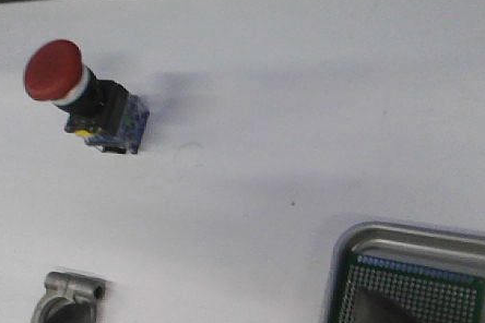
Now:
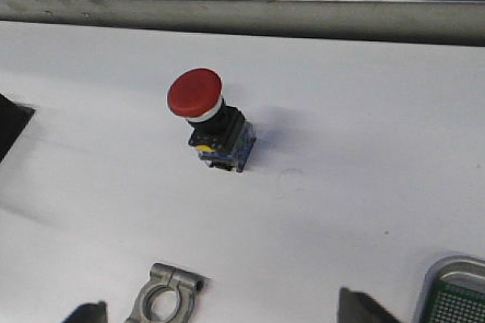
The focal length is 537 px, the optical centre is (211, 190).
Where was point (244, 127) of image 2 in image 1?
[129, 101]
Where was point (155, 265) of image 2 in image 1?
[50, 275]
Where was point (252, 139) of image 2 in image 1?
[144, 113]
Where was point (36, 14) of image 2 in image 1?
out of view
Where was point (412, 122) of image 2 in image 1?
[312, 70]
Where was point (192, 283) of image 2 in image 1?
[90, 290]
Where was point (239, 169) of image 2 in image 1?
[134, 151]
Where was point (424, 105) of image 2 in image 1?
[323, 47]
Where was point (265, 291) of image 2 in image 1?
[170, 289]
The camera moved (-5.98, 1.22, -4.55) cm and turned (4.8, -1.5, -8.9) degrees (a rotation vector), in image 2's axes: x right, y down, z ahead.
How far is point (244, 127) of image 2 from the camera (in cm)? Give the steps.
In image 1: (129, 101)
Lens distortion: small
Without the rotation = (129, 101) rotated by (-4.8, 1.5, 8.9) degrees = (155, 136)
Disparity in x = 155 - 244 = -89 px
Pixels from centre = 155 - 211 = -56 px
Depth = (focal length * move right - pixels from centre * move ahead) / disparity = (537 * (-5.98) - (-56) * (-4.55)) / (-89) = (-3211.26 - 254.8) / (-89) = -3466.06 / (-89) = 38.9 cm
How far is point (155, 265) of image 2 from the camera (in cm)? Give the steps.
In image 1: (50, 275)
Lens distortion: small
Without the rotation = (50, 275) rotated by (-4.8, 1.5, 8.9) degrees = (48, 296)
Disparity in x = 48 - 155 = -107 px
Pixels from centre = 48 - 211 = -163 px
Depth = (focal length * move right - pixels from centre * move ahead) / disparity = (537 * (-5.98) - (-163) * (-4.55)) / (-107) = (-3211.26 - 741.65) / (-107) = -3952.91 / (-107) = 36.9 cm
